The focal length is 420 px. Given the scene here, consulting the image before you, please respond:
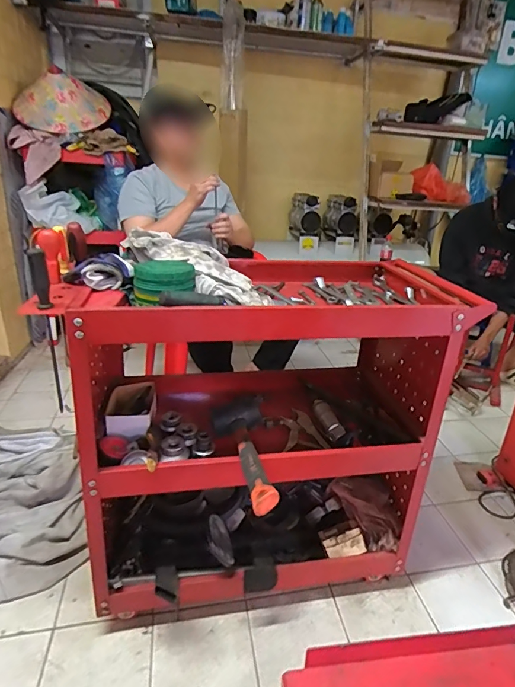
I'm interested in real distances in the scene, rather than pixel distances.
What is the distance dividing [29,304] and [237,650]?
2.521ft

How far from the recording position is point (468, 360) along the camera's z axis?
182.9 centimetres

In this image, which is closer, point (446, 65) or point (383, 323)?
point (383, 323)

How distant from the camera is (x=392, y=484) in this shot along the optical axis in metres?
0.983

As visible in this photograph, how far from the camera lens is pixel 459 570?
103.2cm

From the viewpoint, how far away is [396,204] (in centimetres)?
212.3

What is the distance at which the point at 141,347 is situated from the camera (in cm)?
207.9

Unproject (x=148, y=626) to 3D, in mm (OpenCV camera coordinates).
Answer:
(-224, 583, 904)

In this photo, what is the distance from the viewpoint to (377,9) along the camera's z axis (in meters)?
2.183

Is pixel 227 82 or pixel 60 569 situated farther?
pixel 227 82

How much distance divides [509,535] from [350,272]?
82.3 cm

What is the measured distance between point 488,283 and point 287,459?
154.4cm

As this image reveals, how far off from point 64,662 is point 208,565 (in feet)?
1.013

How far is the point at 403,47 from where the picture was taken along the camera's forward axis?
2.068 metres

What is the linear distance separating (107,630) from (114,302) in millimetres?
686

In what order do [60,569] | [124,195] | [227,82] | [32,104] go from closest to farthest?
1. [60,569]
2. [124,195]
3. [32,104]
4. [227,82]

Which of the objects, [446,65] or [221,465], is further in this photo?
[446,65]

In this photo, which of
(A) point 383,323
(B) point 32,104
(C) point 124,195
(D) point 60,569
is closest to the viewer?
(A) point 383,323

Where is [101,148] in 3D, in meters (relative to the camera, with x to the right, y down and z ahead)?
(-0.686, -0.860, 1.832)

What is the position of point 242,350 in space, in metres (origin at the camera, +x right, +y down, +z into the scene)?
(-0.080, 0.035, 2.225)

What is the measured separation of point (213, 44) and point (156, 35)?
282mm

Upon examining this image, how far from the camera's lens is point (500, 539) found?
1108 mm

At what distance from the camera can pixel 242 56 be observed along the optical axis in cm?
196.0
